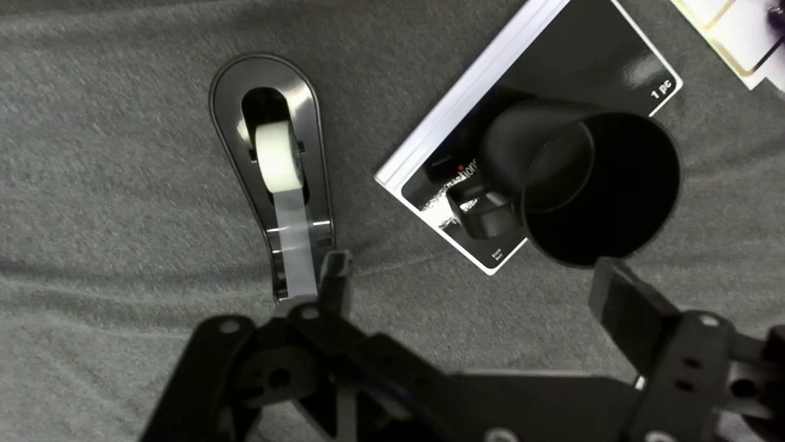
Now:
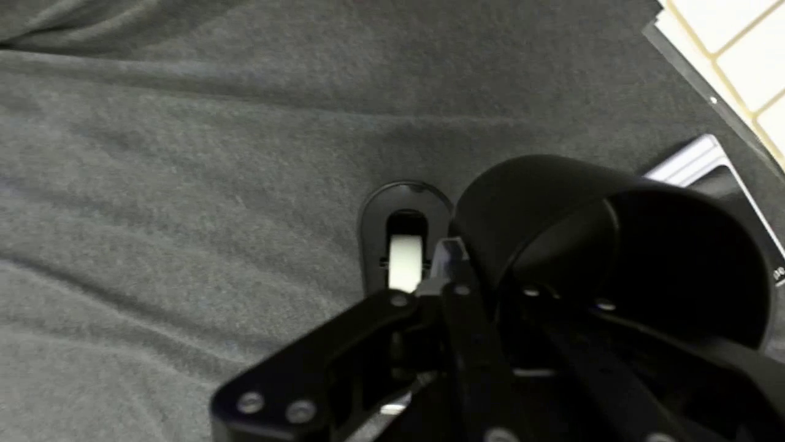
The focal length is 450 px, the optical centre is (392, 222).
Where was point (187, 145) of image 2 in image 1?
[20, 79]
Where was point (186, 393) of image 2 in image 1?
[109, 348]
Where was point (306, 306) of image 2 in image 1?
[205, 229]
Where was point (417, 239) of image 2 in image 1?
[281, 120]
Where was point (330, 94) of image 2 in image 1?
out of view
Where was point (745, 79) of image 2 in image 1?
out of view
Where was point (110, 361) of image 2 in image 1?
[19, 334]
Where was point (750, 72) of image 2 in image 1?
out of view
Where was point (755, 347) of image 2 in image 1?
on the gripper
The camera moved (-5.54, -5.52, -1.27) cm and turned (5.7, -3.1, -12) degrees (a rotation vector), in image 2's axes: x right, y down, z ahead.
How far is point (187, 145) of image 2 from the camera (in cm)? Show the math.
Same point in image 1: (20, 79)
Lens distortion: small
Corrected for the turn = (20, 79) rotated by (-5.7, 3.1, 12) degrees = (100, 65)
Disparity in x = 100 - 187 = -87 px
Pixels from centre = 100 - 392 = -292 px
Depth = (focal length * move right - pixels from centre * move ahead) / disparity = (450 * (-5.54) - (-292) * (-1.27)) / (-87) = (-2493 - 370.84) / (-87) = -2863.84 / (-87) = 32.9 cm
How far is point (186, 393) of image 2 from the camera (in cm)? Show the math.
Same point in image 1: (109, 348)
Lens distortion: small
Corrected for the turn = (109, 348) rotated by (-5.7, 3.1, 12) degrees = (111, 333)
Disparity in x = 111 - 186 = -75 px
Pixels from centre = 111 - 392 = -281 px
Depth = (focal length * move right - pixels from centre * move ahead) / disparity = (450 * (-5.54) - (-281) * (-1.27)) / (-75) = (-2493 - 356.87) / (-75) = -2849.87 / (-75) = 38.0 cm
